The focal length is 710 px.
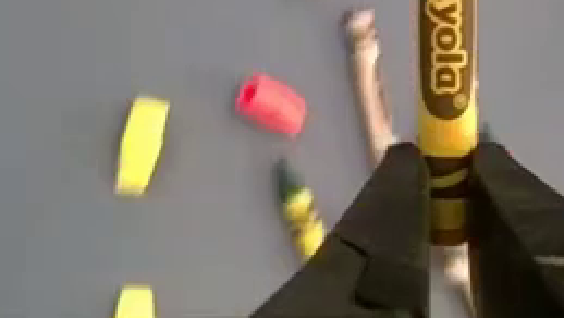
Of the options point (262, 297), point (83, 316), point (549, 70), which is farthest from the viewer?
point (549, 70)

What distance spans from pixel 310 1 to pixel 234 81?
43 mm

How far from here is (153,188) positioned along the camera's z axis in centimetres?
21.6

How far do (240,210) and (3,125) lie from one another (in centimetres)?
7.2

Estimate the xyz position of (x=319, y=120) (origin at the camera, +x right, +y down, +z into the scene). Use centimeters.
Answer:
(1.3, -1.3, 24.4)

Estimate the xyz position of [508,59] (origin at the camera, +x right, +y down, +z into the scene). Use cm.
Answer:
(9.6, -4.2, 29.1)

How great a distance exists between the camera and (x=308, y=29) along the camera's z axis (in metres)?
0.246

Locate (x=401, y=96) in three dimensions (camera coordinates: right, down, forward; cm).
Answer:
(4.5, -2.3, 26.2)

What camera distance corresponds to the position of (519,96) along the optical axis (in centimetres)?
29.1

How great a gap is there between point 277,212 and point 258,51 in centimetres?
5.3

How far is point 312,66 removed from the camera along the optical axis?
245 mm

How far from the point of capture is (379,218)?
0.081 m

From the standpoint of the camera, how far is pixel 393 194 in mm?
87

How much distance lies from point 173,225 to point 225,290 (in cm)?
2.6

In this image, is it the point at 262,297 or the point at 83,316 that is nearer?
the point at 83,316

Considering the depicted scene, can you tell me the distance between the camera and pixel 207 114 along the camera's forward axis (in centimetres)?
22.6

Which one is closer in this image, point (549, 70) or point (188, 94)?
point (188, 94)

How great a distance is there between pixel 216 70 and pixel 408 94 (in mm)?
76

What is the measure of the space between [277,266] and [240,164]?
0.113ft

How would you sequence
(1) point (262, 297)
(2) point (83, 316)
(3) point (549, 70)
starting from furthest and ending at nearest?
(3) point (549, 70)
(1) point (262, 297)
(2) point (83, 316)

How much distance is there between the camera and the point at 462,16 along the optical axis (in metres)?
0.095

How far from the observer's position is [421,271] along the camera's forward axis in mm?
69
